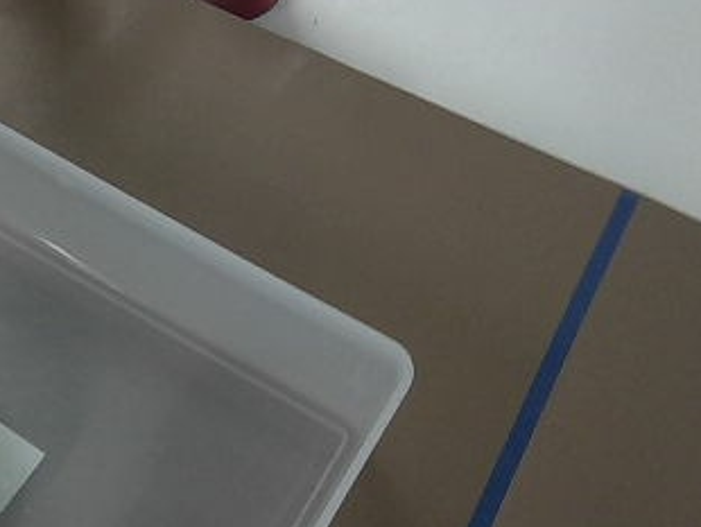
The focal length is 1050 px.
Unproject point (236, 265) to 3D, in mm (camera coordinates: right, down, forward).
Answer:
(-49, 1, 447)

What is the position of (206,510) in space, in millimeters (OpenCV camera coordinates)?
(-69, 118, 502)

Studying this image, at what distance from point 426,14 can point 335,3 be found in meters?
0.07

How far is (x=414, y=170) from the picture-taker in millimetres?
592

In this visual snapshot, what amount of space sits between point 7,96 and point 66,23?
5.9 centimetres

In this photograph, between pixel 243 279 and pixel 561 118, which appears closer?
pixel 243 279

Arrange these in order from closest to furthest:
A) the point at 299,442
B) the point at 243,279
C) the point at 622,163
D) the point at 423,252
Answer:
1. the point at 243,279
2. the point at 299,442
3. the point at 423,252
4. the point at 622,163

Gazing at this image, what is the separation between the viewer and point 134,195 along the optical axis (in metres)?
0.57

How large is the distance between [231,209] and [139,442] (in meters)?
0.14

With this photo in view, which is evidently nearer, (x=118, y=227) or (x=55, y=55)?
(x=118, y=227)

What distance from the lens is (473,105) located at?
28.93 inches

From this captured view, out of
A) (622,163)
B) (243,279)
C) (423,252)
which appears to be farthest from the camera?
(622,163)

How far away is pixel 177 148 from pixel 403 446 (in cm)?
20.7

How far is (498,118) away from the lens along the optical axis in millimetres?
732

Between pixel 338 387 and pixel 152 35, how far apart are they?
25.0 cm

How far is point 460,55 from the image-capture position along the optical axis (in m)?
0.75

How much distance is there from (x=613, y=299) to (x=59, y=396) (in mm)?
292

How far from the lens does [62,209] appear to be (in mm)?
503

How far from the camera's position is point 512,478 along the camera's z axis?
524mm

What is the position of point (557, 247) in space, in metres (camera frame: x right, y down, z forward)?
(0.111, -0.009, 0.580)

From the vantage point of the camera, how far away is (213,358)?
1.749ft

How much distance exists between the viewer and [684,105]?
0.75 meters

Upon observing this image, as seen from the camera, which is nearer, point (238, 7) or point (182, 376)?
point (182, 376)
